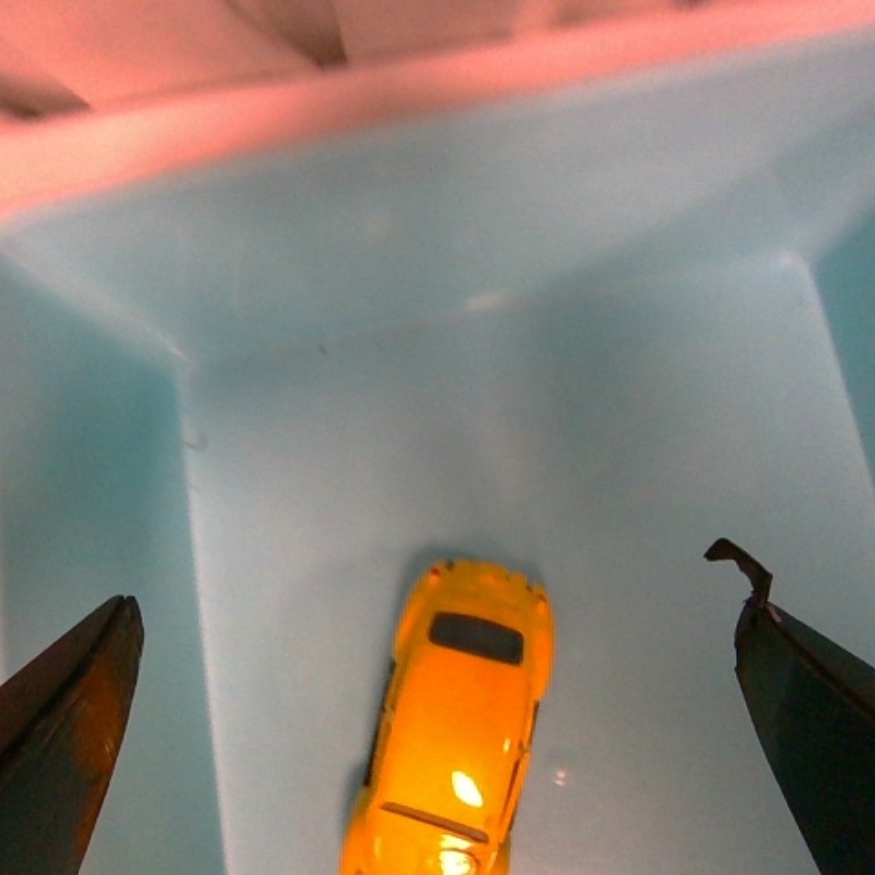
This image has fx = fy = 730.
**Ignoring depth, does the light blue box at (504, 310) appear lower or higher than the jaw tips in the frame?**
Higher.

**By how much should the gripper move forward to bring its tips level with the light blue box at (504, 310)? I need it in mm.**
162 millimetres.

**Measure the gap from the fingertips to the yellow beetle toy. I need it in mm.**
109 millimetres.

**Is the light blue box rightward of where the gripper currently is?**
Yep.

